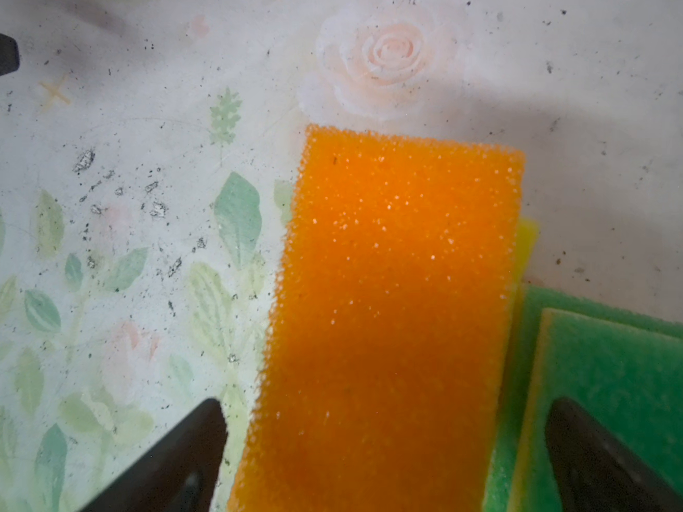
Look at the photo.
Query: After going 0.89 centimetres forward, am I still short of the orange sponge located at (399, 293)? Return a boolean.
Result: true
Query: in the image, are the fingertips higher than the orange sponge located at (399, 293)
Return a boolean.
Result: false
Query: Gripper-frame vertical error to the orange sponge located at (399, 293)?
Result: 2.2 centimetres up
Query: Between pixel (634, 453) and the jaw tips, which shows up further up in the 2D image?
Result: the jaw tips
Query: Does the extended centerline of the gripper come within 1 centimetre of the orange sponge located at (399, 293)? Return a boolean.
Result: false
